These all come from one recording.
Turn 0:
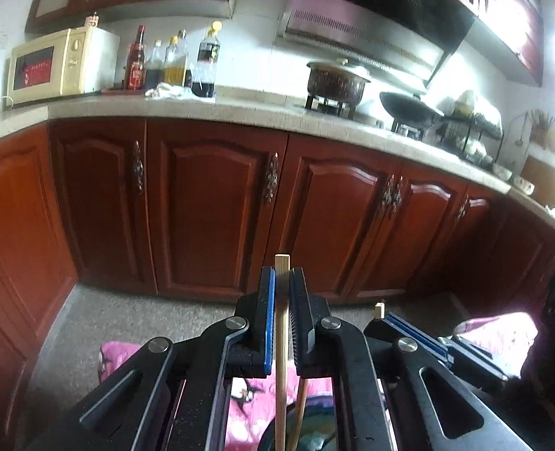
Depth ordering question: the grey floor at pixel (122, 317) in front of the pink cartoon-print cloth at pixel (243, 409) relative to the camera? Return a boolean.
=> false
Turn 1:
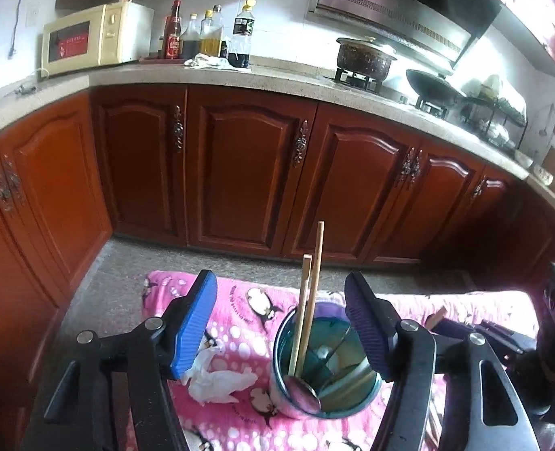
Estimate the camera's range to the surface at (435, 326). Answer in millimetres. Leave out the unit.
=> 189
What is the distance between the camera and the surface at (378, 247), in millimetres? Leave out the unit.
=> 1070
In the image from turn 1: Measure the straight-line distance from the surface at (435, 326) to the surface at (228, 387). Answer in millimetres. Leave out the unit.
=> 236
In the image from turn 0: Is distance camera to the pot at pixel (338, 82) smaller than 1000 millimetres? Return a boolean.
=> true
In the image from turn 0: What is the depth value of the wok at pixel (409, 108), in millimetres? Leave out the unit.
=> 842
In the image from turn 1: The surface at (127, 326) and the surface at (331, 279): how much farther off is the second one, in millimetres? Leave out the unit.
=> 398
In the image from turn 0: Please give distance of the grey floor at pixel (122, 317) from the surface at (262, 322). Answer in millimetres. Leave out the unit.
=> 1033
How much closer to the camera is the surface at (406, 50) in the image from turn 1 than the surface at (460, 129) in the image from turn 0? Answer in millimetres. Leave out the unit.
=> 163
